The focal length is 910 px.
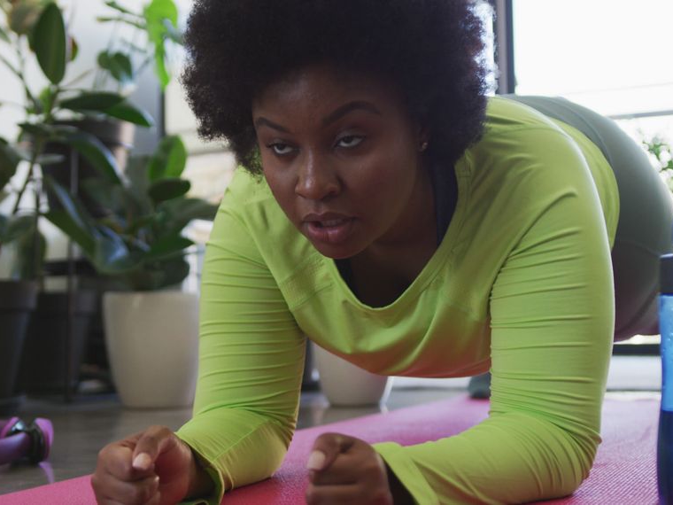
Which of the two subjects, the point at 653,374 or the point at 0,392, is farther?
the point at 653,374

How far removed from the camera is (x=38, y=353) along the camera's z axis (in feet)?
10.2

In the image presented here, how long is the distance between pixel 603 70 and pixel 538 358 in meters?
2.64

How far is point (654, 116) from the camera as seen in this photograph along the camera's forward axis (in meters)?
3.29

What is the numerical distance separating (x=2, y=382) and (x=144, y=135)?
2118 mm

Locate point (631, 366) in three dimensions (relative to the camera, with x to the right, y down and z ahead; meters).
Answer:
(1.32, 0.51, 4.14)

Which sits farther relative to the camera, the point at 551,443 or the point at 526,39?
the point at 526,39

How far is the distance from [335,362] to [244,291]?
1.61 m

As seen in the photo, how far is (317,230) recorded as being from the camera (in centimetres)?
91

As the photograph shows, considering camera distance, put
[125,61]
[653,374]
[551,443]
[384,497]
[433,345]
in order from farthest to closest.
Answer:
[653,374] → [125,61] → [433,345] → [551,443] → [384,497]

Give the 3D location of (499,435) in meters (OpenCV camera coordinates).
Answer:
(0.16, 0.17, 0.87)

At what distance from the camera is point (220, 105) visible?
105 cm

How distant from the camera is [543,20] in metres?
3.21

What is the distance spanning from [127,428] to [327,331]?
121 cm

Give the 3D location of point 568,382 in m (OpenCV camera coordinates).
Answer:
(0.23, 0.13, 0.90)

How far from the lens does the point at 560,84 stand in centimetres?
330

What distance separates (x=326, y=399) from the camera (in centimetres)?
292

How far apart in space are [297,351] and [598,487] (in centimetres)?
39

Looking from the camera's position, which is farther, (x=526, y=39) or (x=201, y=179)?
(x=201, y=179)

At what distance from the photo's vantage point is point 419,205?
3.33 feet

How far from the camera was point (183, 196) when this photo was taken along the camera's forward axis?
2.90 m

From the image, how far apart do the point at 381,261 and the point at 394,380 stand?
260 cm

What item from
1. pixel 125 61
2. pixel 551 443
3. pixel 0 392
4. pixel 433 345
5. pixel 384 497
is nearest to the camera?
pixel 384 497
